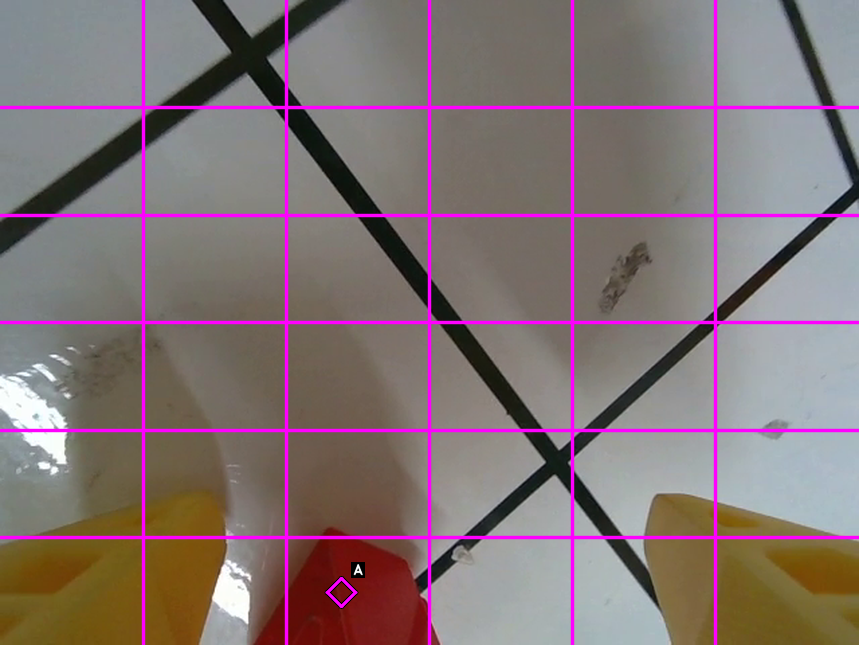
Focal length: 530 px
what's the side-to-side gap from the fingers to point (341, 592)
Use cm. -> 1.6 cm left
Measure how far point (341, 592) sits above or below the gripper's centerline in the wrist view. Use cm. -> 0.9 cm down
